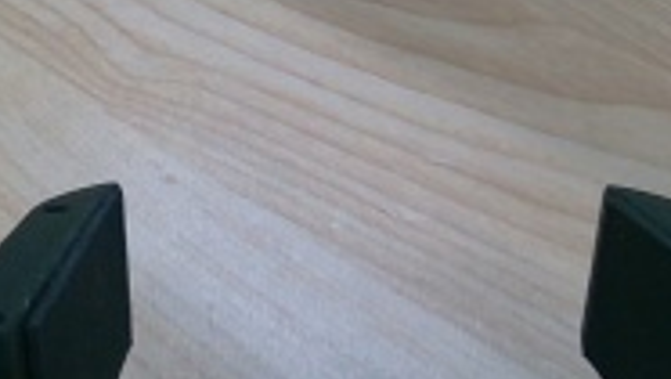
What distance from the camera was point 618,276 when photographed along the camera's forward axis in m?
0.10

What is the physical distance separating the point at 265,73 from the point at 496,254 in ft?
0.20

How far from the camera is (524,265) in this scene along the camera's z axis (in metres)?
0.14

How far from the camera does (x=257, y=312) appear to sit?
0.13m

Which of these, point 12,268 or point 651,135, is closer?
point 12,268

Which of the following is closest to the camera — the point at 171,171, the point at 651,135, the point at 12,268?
the point at 12,268

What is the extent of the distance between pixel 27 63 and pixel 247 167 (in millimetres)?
53

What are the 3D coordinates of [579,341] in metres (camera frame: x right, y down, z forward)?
(0.041, 0.026, 0.133)

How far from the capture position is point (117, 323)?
94 millimetres

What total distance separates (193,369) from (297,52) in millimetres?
76

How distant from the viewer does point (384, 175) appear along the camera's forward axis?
0.15m

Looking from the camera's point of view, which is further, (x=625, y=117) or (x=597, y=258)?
(x=625, y=117)

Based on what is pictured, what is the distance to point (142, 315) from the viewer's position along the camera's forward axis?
127 millimetres

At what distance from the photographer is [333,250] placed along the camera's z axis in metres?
0.14

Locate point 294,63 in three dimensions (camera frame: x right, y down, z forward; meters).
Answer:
(-0.009, -0.027, 0.167)

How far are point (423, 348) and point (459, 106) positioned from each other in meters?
0.06

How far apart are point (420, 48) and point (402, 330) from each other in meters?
0.07

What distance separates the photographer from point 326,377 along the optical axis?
0.12 meters

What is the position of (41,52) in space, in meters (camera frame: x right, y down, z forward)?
(-0.062, -0.029, 0.162)

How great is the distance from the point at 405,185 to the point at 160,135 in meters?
0.05

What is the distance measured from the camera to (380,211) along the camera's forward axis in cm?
14.6

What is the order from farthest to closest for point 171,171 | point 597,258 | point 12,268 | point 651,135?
1. point 651,135
2. point 171,171
3. point 597,258
4. point 12,268
